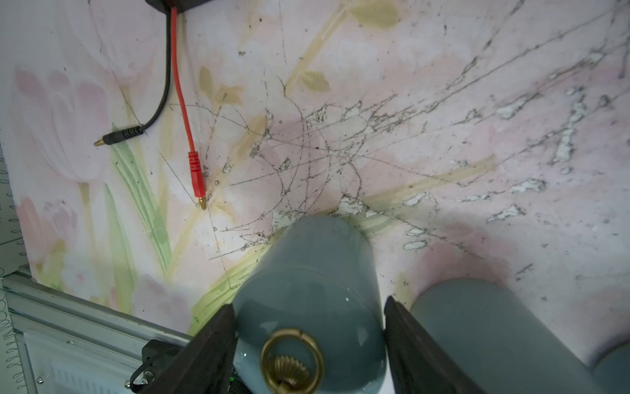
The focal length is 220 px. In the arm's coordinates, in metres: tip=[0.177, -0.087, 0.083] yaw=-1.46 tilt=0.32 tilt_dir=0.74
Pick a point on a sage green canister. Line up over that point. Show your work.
Sage green canister: pixel (307, 294)
Going straight down, the gripper lands at: (311, 316)
Gap right in the picture: about -0.001 m
Gap up in the picture: about 0.013 m
Picture right, in the arm's axes = (cos(yaw), sin(yaw)) = (cos(-1.46), sin(-1.46)) = (0.111, -0.994)
Picture up, in the arm's axes = (-sin(yaw), cos(yaw)) = (0.994, 0.111)
Move = gap right * picture right + gap up * picture up = -0.001 * (0.111, -0.994) + 0.013 * (0.994, 0.111) = (0.013, 0.002) m
New position = tip + move = (0.177, -0.087) + (0.013, 0.002) = (0.190, -0.085) m
Length of the move = sqrt(0.013^2 + 0.002^2) = 0.013 m
Lined up before the move (within 0.02 m)? 0.013 < 0.02, so yes
